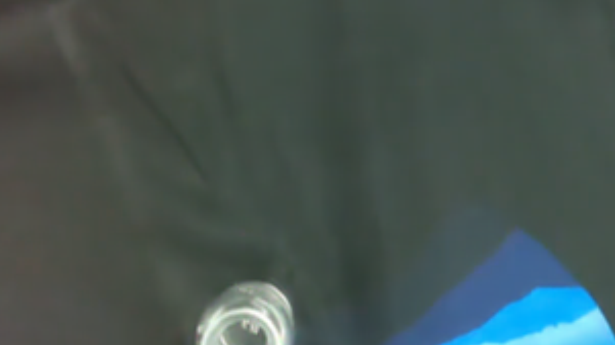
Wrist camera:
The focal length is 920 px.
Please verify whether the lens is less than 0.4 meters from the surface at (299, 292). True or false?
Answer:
False
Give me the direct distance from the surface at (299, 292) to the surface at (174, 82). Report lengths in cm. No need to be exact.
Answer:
Somewhere around 13 centimeters.
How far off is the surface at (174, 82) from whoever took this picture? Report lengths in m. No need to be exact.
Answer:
It's about 0.51 meters away.
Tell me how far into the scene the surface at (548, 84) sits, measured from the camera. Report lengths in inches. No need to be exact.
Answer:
Its depth is about 20 inches.
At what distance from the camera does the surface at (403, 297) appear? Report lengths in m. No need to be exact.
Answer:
0.51 meters or so.
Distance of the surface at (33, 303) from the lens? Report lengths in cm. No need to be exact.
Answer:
I'd say 51 centimeters.
